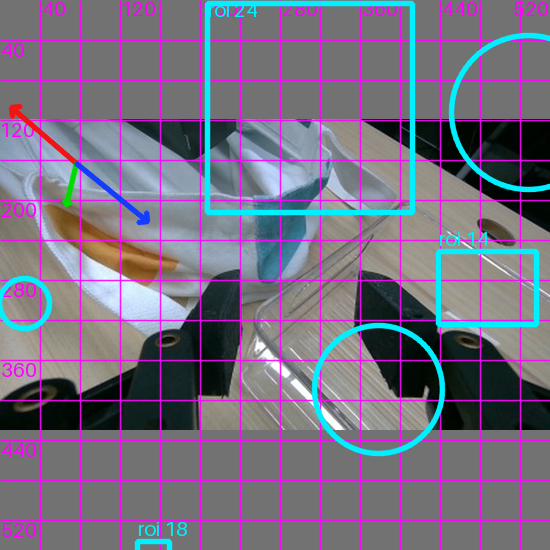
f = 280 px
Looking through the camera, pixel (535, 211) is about 87.1 centimeters away.
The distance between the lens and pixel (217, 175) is 29.8 centimeters.
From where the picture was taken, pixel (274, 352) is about 11.3 centimeters away.
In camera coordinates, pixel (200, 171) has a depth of 29.6 centimeters.
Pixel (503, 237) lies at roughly 36.7 centimeters from the camera.
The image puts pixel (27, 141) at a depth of 21.4 centimeters.
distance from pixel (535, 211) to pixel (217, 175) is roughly 104.7 centimeters
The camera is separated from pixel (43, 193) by 16.0 centimeters.
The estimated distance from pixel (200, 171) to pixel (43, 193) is 15.9 centimeters.
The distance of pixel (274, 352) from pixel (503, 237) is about 40.2 centimeters.
